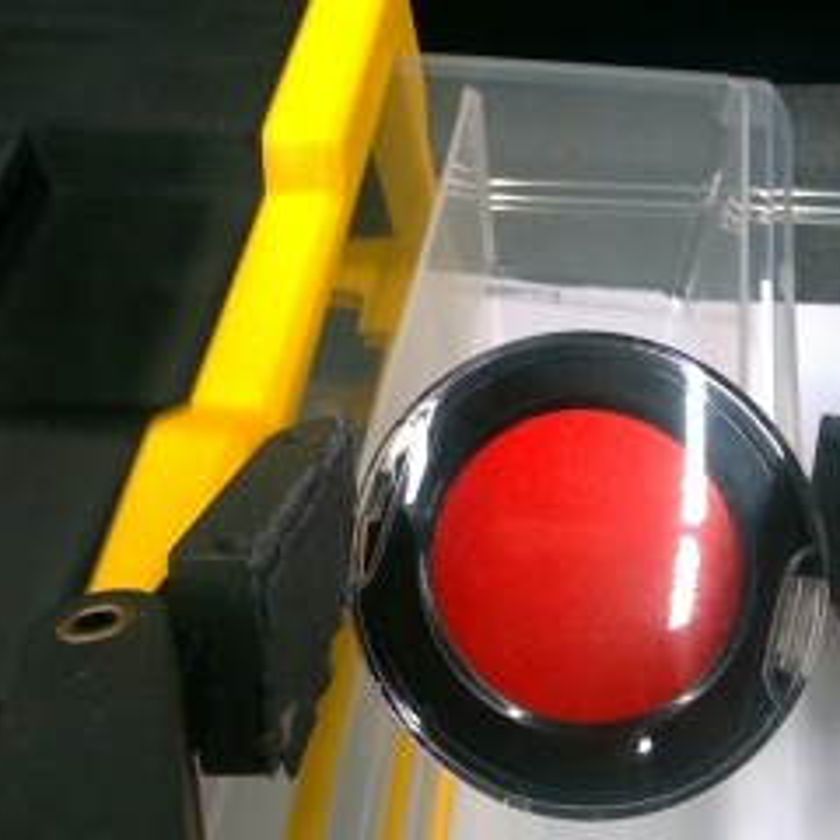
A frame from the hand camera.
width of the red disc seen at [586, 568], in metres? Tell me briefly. Side to side, the width of the red disc seen at [586, 568] is about 0.034m.
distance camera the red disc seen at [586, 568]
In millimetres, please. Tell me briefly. The camera sees the red disc seen at [586, 568] at a depth of 83mm.
